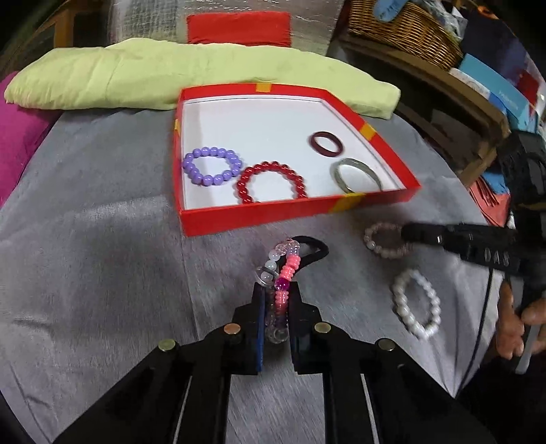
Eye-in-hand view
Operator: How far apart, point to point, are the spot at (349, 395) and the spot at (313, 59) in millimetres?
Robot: approx. 546 millimeters
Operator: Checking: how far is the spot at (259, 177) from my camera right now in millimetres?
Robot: approx. 190 millimeters
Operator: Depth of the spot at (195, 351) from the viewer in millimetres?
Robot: approx. 66 millimeters
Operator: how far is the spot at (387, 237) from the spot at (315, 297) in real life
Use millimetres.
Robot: approx. 104 millimeters
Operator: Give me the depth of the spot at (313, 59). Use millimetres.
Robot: approx. 349 millimeters
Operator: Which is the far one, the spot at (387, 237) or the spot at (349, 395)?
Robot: the spot at (387, 237)
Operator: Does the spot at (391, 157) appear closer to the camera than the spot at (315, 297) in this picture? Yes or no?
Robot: no
